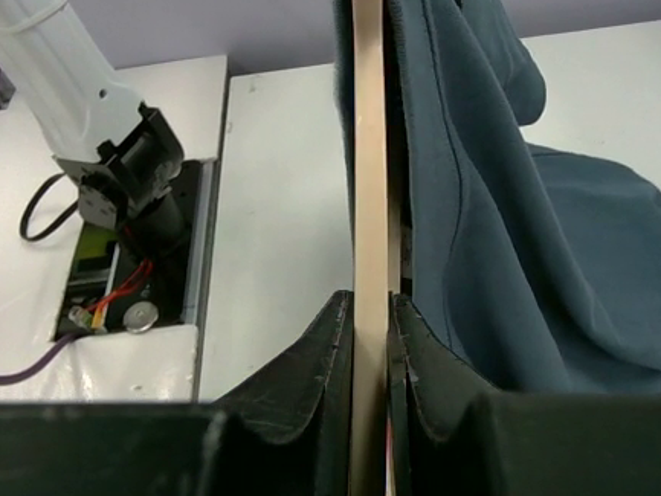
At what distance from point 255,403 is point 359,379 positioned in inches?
1.39

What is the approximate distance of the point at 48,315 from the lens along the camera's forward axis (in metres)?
0.558

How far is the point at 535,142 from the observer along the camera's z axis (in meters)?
0.600

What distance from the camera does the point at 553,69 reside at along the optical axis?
2.181 ft

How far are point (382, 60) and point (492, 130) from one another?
0.280ft

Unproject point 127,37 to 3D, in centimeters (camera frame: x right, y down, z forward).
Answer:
(-24.6, -25.6, 73.3)

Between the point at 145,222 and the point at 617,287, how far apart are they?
1.269 ft

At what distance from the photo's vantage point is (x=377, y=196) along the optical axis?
12.9cm

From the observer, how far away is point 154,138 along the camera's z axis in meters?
0.480

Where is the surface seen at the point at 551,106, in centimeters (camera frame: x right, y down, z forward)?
(24.0, -15.3, 63.0)

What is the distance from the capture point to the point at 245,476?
0.045 metres

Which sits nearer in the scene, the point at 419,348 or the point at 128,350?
the point at 419,348

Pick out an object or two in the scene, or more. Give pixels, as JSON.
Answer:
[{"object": "shirt", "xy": [559, 255]}]

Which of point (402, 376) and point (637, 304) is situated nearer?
point (402, 376)

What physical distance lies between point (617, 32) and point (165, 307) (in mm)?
599

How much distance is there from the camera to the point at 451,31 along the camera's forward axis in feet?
0.598

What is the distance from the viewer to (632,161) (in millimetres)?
567
